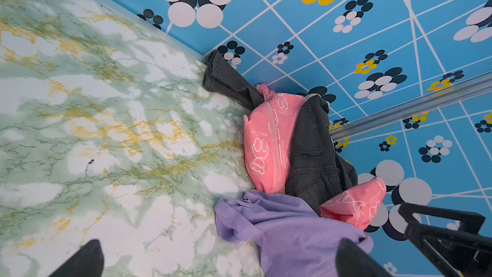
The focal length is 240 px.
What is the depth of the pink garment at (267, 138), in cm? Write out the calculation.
True span ≈ 22.0 cm
Edge pixels: (256, 187), (278, 93)
Span in pixels = √((278 − 256)² + (187 − 93)²) = 97 px
Distance = focal length × true span ÷ span in pixels = 240 × 22.0 ÷ 97 = 54.4 cm
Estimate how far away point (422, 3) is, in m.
0.470
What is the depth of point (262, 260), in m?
0.442
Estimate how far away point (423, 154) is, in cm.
71.6
